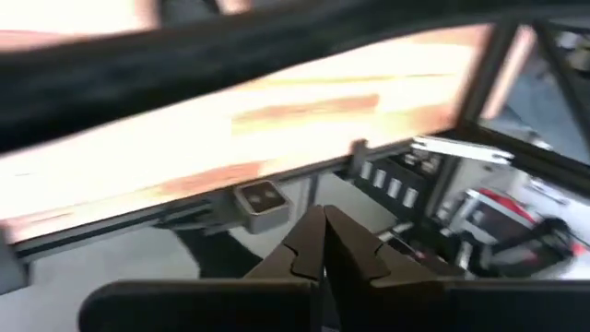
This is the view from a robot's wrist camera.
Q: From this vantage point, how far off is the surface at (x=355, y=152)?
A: 402mm
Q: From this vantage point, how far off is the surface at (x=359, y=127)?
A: 389mm
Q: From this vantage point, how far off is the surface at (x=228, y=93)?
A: 257mm
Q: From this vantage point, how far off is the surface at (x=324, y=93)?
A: 324mm
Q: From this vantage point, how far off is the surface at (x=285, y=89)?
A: 291mm
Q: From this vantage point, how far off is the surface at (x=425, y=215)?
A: 640mm
